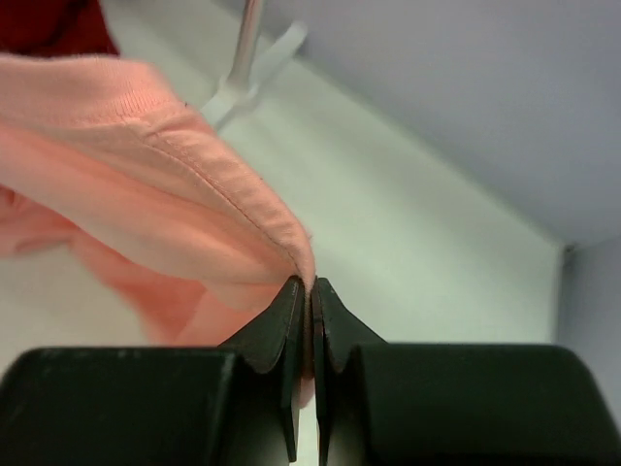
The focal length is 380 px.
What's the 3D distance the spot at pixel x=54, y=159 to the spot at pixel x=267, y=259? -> 9.7 cm
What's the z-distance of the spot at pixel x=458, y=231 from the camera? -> Close to 54.4 cm.
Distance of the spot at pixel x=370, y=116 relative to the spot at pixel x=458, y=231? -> It comes to 21.2 cm.
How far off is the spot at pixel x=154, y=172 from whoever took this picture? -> Roughly 15.0 cm from the viewpoint.
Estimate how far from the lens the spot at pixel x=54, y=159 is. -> That's 15.5 cm.
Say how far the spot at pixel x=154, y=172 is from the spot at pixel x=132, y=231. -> About 2.7 cm apart.
